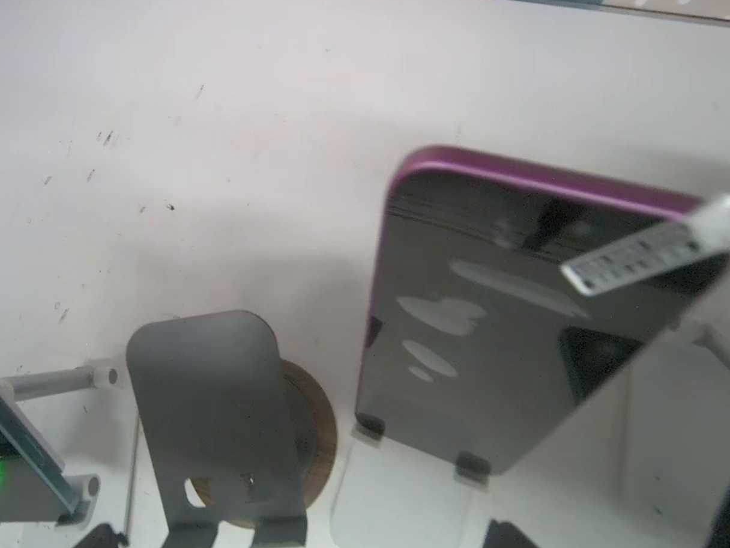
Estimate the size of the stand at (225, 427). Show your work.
Real span ≈ 9.5 cm
Opposite edges: (207, 314), (242, 525)
Span in pixels = √((242 - 207)² + (525 - 314)²) = 214 px
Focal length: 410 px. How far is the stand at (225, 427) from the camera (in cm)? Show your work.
Depth = focal length · real span / span in pixels = 410 · 9.5 / 214 = 18.2 cm
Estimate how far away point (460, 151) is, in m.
0.090
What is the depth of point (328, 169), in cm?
31.0
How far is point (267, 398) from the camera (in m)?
0.175
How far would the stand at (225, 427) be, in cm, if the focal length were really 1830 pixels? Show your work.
Depth = focal length · real span / span in pixels = 1830 · 9.5 / 214 = 81.2 cm
